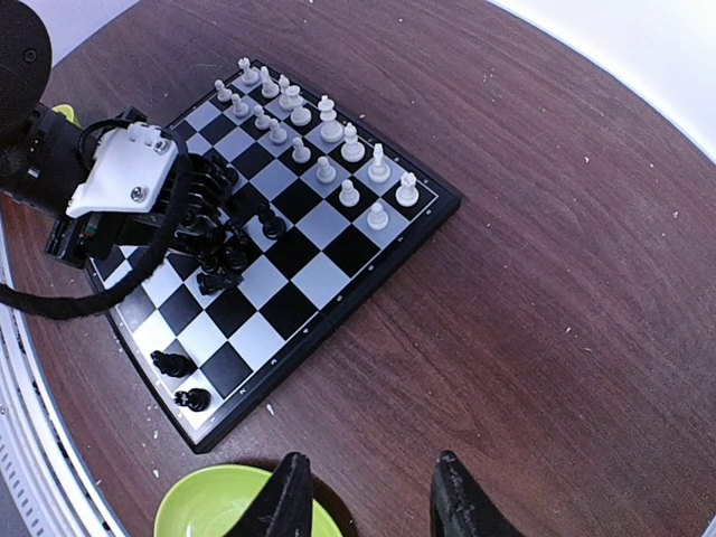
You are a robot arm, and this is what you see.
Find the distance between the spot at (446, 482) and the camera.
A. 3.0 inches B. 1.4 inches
A
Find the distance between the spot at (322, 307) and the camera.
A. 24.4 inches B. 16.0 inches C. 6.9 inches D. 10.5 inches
D
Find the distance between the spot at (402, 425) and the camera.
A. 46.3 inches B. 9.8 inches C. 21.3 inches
B
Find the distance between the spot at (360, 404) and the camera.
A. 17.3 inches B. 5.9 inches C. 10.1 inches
C
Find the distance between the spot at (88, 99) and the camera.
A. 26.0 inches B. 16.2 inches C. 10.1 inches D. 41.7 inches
B
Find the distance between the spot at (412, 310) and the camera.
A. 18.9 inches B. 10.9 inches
B
